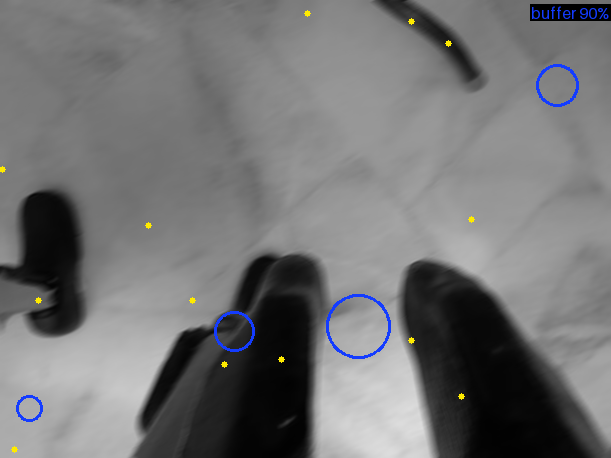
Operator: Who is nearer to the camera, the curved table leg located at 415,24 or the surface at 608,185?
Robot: the curved table leg located at 415,24
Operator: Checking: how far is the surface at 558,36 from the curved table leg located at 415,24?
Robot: Roughly 27.5 cm.
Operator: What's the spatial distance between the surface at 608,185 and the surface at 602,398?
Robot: It comes to 33.2 cm.
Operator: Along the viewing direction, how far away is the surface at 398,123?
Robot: Looks like 67.3 cm.
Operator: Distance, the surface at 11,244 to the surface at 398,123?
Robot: It comes to 57.5 cm.
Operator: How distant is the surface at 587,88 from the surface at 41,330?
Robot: About 86.0 cm, straight-line.
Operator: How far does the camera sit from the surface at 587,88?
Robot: The depth is 69.0 cm.
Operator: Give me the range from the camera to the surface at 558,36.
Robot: Maybe 68.7 cm.
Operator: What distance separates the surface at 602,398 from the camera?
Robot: I'd say 69.9 cm.
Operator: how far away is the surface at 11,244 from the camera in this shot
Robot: Approximately 65.2 cm.
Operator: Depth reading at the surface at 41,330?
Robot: 61.8 cm, roughly.
